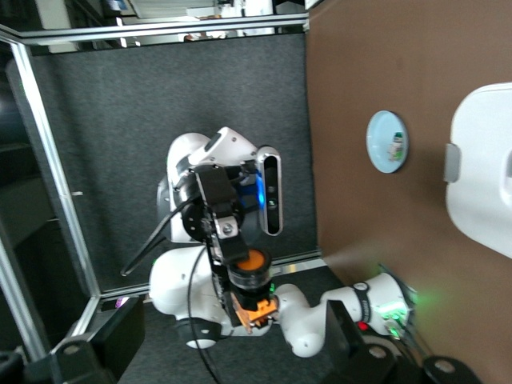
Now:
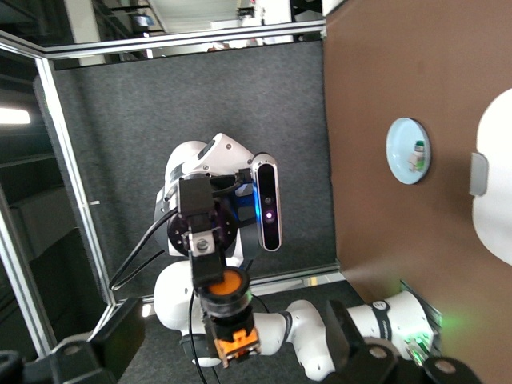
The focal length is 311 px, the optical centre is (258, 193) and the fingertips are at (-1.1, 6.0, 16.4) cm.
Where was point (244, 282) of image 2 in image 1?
[267, 259]
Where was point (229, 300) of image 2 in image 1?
[255, 274]
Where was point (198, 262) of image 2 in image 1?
[224, 244]
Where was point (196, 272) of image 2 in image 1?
[225, 252]
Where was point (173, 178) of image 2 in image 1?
[181, 170]
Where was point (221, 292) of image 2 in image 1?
[248, 268]
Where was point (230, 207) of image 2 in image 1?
[237, 195]
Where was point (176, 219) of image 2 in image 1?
[192, 207]
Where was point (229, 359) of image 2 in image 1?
[252, 326]
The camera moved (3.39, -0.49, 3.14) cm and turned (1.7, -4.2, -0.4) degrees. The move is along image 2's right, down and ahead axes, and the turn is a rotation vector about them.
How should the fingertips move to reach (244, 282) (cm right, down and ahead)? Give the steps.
Same point in image 1: (267, 259)
Lens distortion: small
With the camera's turn undone = (267, 259) rotated by (-1.7, 4.2, 0.4) degrees = (290, 269)
Parallax in x = 290 - 244 = 46 px
Pixels from centre = 290 - 258 = 32 px
Depth = (focal length * move right - pixels from centre * move ahead) / parallax = (311 * 3.39 - 32 * 3.14) / 46 = (1054.29 - 100.48) / 46 = 953.81 / 46 = 20.7 cm
Right of the camera = (x - centre x) * depth / focal length = (244 - 258) * 20.7 / 311 = -0.9 cm
Down from the camera = (y - centre y) * depth / focal length = (282 - 193) * 20.7 / 311 = 5.9 cm
Offset = (right, down, depth) - fingertips = (-0.9, 5.9, 20.7) - (-1.1, 6.0, 16.4) = (0.2, -0.1, 4.3) cm
Between the fingers? no
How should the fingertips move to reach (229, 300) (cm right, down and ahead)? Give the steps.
Same point in image 1: (255, 274)
Lens distortion: small
With the camera's turn undone = (255, 274) rotated by (-1.7, 4.2, 0.4) degrees = (277, 284)
Parallax in x = 277 - 229 = 48 px
Pixels from centre = 277 - 258 = 19 px
Depth = (focal length * move right - pixels from centre * move ahead) / parallax = (311 * 3.39 - 19 * 3.14) / 48 = (1054.29 - 59.66) / 48 = 994.63 / 48 = 20.7 cm
Right of the camera = (x - centre x) * depth / focal length = (229 - 258) * 20.7 / 311 = -1.9 cm
Down from the camera = (y - centre y) * depth / focal length = (300 - 193) * 20.7 / 311 = 7.1 cm
Offset = (right, down, depth) - fingertips = (-1.9, 7.1, 20.7) - (-1.1, 6.0, 16.4) = (-0.8, 1.1, 4.3) cm
Between the fingers? no
